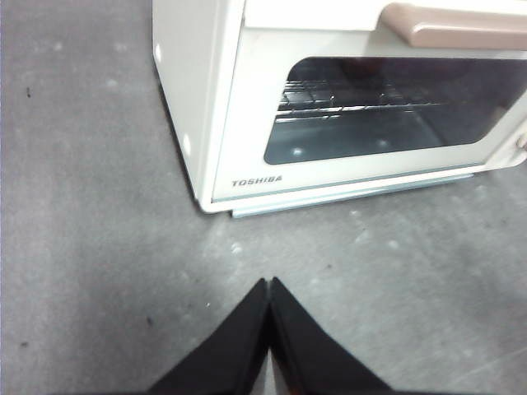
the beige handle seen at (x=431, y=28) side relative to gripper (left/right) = right
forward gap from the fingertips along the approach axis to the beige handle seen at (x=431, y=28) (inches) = 3.8
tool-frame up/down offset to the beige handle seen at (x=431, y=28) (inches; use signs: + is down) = -3.3
